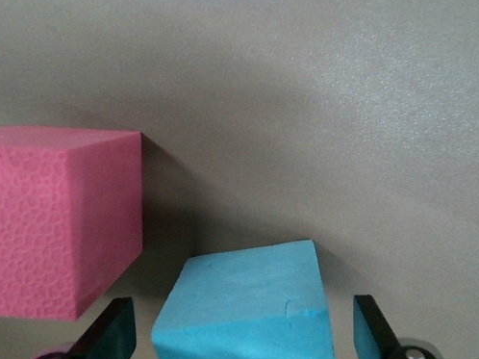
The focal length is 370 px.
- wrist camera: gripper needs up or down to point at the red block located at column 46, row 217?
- Up
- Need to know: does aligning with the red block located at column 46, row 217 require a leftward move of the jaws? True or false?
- True
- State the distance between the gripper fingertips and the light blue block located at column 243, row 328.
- Approximately 4.6 centimeters
